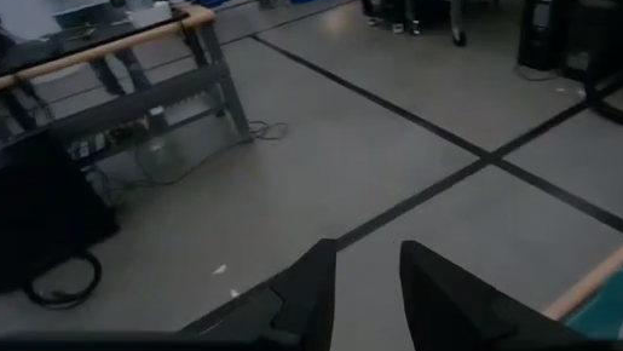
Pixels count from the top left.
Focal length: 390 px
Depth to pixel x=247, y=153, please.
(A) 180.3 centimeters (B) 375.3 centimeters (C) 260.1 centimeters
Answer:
(C) 260.1 centimeters
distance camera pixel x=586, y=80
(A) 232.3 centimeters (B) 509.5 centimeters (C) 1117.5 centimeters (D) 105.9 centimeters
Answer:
(A) 232.3 centimeters
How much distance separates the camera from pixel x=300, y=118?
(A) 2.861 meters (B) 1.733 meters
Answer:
(A) 2.861 meters
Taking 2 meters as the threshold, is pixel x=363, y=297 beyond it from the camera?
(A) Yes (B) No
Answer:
(B) No
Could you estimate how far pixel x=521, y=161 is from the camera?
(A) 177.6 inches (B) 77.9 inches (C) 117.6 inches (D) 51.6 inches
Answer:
(B) 77.9 inches
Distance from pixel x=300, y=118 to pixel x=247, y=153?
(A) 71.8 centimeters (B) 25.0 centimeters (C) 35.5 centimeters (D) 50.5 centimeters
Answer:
(D) 50.5 centimeters
